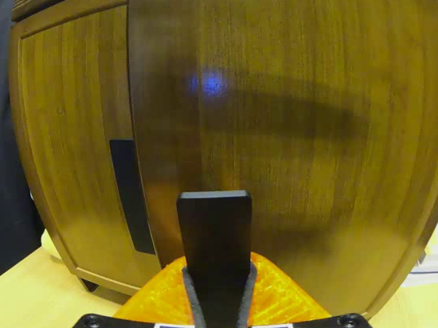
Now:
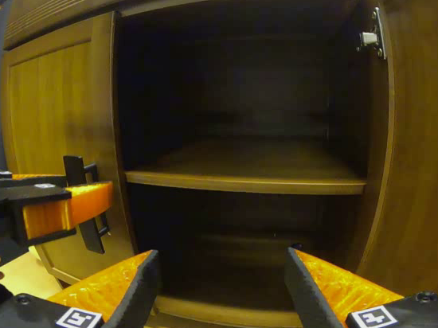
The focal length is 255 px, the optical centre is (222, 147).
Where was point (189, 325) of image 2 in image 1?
hidden
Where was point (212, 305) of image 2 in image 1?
hidden
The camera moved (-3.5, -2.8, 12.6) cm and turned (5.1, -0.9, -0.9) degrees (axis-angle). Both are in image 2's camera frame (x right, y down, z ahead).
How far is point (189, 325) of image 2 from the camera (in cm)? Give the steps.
In image 1: hidden, so can't triangulate
Depth by eye ≈ 37.7 cm
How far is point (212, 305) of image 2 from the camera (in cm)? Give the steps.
In image 1: hidden, so can't triangulate
Depth by eye ≈ 32.7 cm
